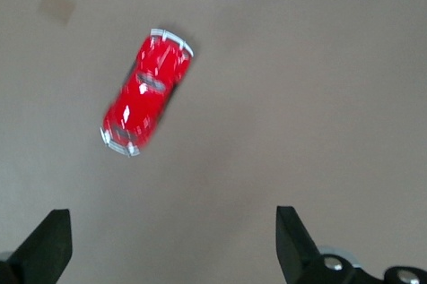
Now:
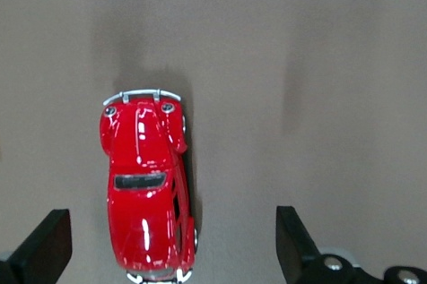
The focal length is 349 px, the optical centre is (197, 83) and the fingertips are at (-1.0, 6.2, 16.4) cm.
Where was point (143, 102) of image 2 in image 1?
[173, 45]
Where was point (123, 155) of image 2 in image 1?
[149, 66]
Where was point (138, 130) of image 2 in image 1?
[163, 59]
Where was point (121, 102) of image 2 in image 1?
[161, 38]
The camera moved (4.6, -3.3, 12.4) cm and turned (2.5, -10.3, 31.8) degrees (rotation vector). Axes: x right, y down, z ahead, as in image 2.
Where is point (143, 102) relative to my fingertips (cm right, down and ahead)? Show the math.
Same point in image 1: (173, 45)
Lens distortion: small
With the camera's turn undone = (173, 45) rotated by (-2.5, 10.3, -31.8) degrees = (220, 61)
Parallax in x = 220 - 143 = 77 px
Pixels from centre = 220 - 197 = 23 px
Depth = (focal length · move right - pixels from centre · move ahead) / parallax = (349 · 4.6 - 23 · 12.4) / 77 = (1605.4 - 285.2) / 77 = 1320.2 / 77 = 17.1 cm
Right of the camera = (x - centre x) · depth / focal length = (143 - 197) · 17.1 / 349 = -2.6 cm
Down from the camera = (y - centre y) · depth / focal length = (102 - 83) · 17.1 / 349 = 0.9 cm
Offset = (right, down, depth) - fingertips = (-2.6, 0.9, 17.1) - (-1.0, 6.2, 16.4) = (-1.6, -5.3, 0.7) cm
Is that point where the fingertips would close? no
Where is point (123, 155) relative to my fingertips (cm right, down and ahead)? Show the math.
Same point in image 1: (149, 66)
Lens distortion: small
With the camera's turn undone = (149, 66) rotated by (-2.5, 10.3, -31.8) degrees = (211, 91)
Parallax in x = 211 - 123 = 88 px
Pixels from centre = 211 - 197 = 14 px
Depth = (focal length · move right - pixels from centre · move ahead) / parallax = (349 · 4.6 - 14 · 12.4) / 88 = (1605.4 - 173.6) / 88 = 1431.8 / 88 = 16.3 cm
Right of the camera = (x - centre x) · depth / focal length = (123 - 197) · 16.3 / 349 = -3.5 cm
Down from the camera = (y - centre y) · depth / focal length = (155 - 83) · 16.3 / 349 = 3.4 cm
Offset = (right, down, depth) - fingertips = (-3.5, 3.4, 16.3) - (-1.0, 6.2, 16.4) = (-2.5, -2.8, -0.1) cm
Is that point where the fingertips would close? no
